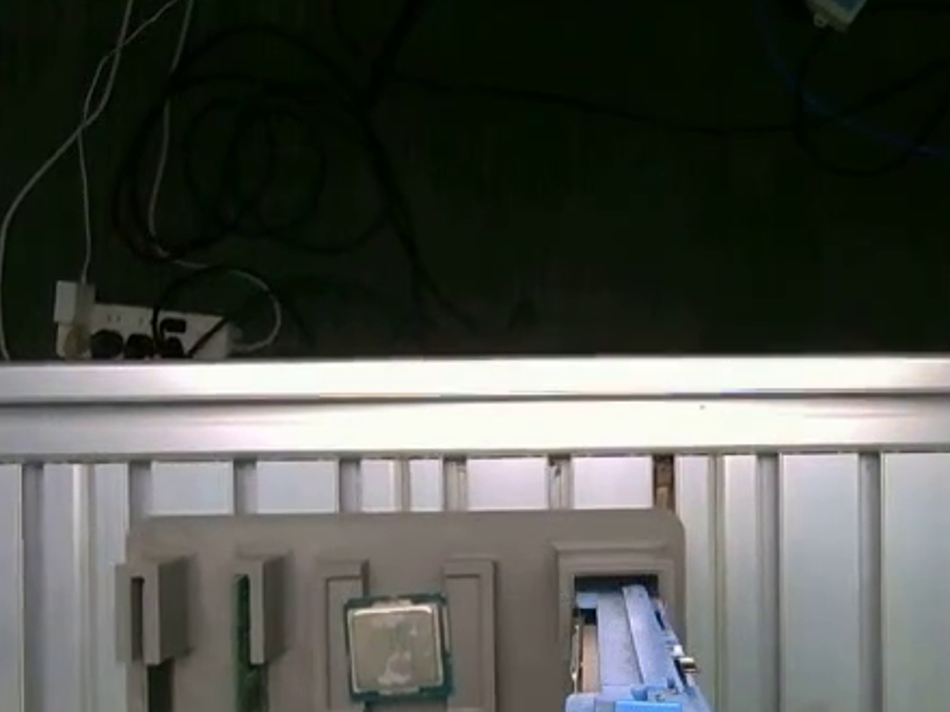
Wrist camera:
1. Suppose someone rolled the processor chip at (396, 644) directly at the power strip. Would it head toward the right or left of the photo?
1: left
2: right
1
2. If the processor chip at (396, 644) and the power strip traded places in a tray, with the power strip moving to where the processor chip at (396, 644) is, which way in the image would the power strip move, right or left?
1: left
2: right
2
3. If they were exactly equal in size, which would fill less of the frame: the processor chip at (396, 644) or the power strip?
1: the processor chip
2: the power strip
2
